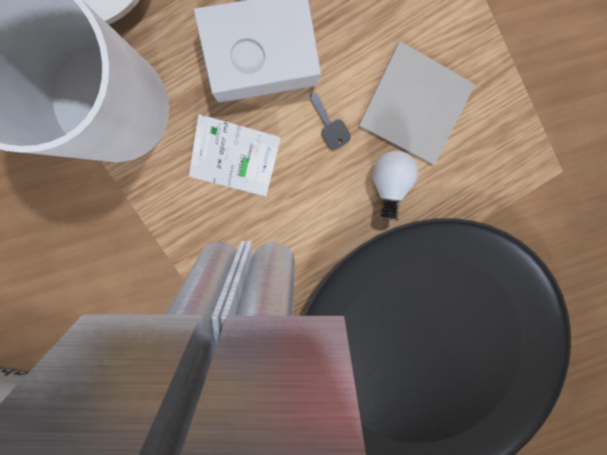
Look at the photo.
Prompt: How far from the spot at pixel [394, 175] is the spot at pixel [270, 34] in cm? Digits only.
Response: 13.7

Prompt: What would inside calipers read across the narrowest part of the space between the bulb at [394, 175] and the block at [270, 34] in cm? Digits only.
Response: 7.8

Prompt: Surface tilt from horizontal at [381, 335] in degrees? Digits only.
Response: 0

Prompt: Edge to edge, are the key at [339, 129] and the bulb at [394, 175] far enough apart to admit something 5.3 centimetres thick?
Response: no

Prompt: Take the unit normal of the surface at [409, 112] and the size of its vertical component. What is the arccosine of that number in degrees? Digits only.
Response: 0

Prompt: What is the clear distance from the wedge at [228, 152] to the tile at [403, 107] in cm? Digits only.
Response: 6.7

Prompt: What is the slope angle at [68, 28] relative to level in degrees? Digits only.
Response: 90

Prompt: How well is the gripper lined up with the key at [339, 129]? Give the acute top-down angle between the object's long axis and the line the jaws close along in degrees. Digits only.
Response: 58

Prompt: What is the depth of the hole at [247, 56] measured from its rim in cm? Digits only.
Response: 0.3

